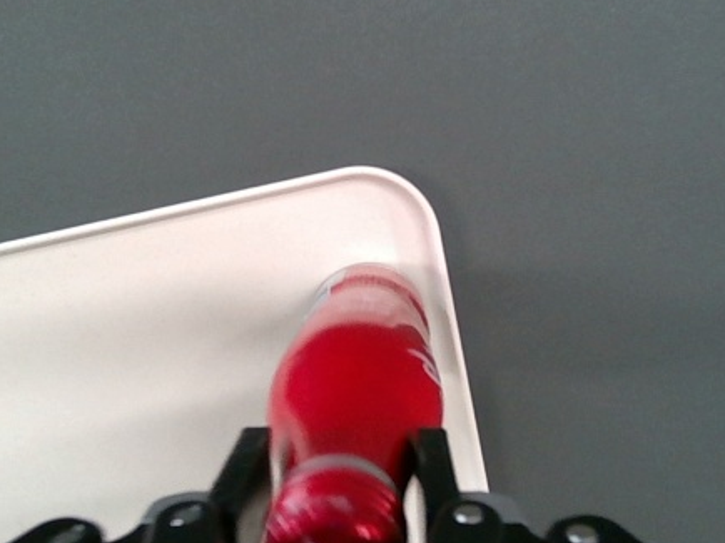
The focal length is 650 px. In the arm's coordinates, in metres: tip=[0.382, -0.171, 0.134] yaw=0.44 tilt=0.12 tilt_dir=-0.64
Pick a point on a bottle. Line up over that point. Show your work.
Bottle: at (351, 408)
Where the gripper would land: (334, 462)
Gap right in the picture ≈ 0.005 m
Gap up in the picture ≈ 0.018 m
Picture right, in the arm's axes = (cos(yaw), sin(yaw)) = (cos(0.44), sin(0.44)) = (0.905, 0.426)
Picture up, in the arm's axes = (-sin(yaw), cos(yaw)) = (-0.426, 0.905)
Move = gap right * picture right + gap up * picture up = 0.005 * (0.905, 0.426) + 0.018 * (-0.426, 0.905) = (-0.003, 0.018) m
Goal = tip + move = (0.382, -0.171) + (-0.003, 0.018) = (0.379, -0.153) m
Length of the move = sqrt((-0.003)^2 + 0.018^2) = 0.018 m
Already lined up (within 0.02 m)? 0.018 < 0.02, so yes
